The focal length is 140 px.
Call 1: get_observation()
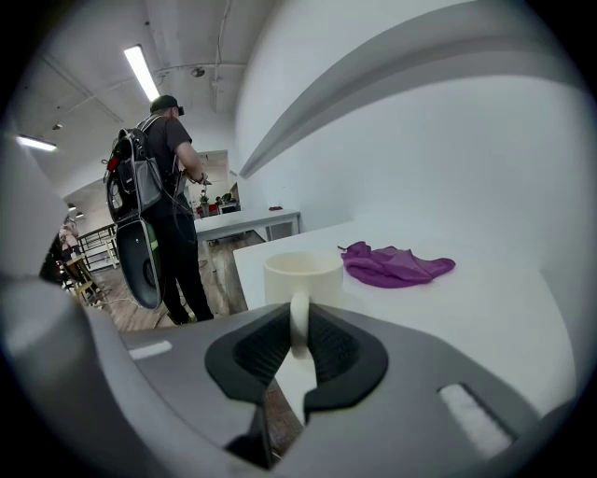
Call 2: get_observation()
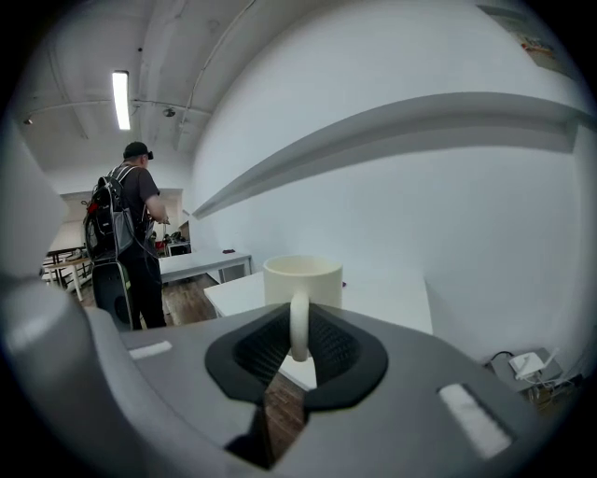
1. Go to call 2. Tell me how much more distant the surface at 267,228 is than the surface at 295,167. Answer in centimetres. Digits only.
26.8
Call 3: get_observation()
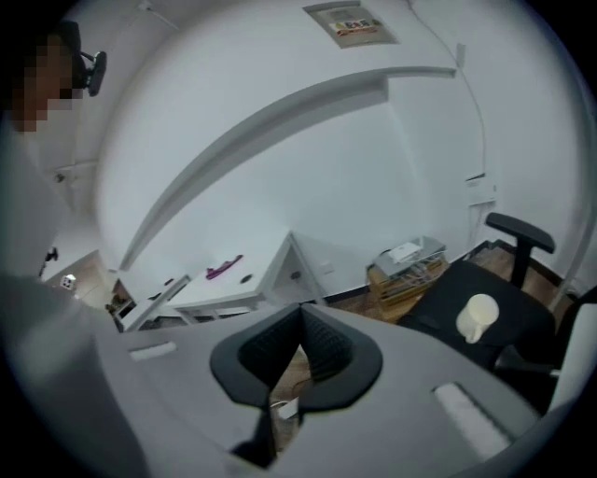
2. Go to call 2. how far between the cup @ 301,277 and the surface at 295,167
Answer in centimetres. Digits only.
91.3
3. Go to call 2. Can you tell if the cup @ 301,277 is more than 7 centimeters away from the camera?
Yes.
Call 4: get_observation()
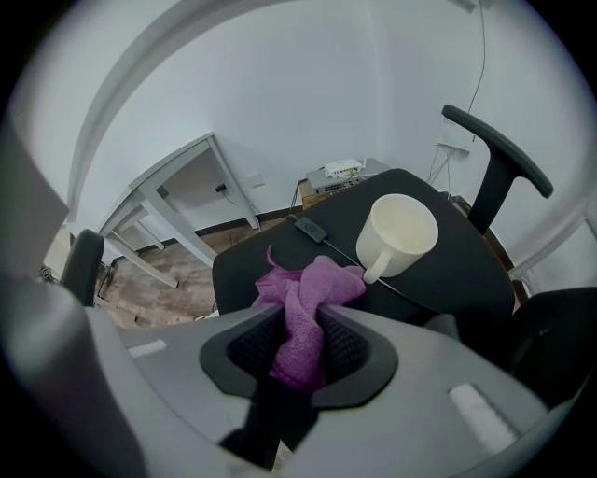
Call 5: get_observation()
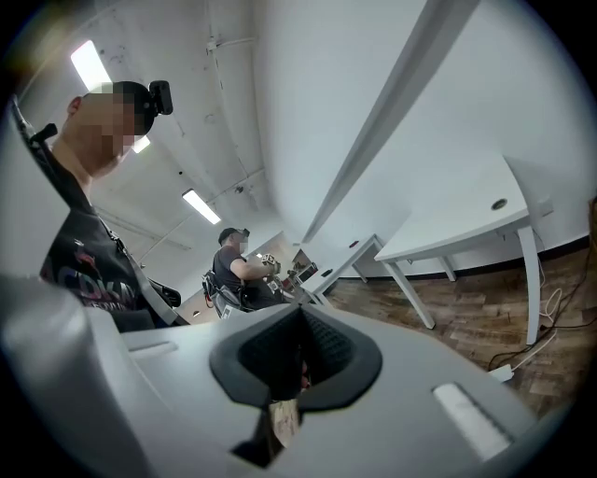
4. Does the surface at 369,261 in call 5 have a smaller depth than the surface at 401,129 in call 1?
No.
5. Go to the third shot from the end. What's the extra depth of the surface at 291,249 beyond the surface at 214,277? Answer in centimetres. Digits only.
24.7
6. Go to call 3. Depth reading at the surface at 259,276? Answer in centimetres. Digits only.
51.6
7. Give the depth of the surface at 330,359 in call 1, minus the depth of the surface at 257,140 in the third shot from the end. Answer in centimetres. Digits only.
-69.3
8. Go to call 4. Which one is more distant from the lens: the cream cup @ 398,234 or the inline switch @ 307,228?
inline switch
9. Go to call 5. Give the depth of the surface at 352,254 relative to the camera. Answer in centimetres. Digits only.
153.2
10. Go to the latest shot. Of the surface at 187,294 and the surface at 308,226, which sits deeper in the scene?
surface at 187,294
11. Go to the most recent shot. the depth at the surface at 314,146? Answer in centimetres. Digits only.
129.1
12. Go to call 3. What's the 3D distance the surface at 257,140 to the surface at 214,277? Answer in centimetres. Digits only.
87.7
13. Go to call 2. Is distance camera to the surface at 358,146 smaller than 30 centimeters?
No.
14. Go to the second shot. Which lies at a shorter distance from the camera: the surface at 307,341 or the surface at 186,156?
surface at 307,341
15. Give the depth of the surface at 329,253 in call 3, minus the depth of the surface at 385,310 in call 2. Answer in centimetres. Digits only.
65.7
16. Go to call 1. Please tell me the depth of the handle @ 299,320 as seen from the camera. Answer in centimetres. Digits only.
9.8
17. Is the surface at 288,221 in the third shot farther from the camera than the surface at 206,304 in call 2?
No.
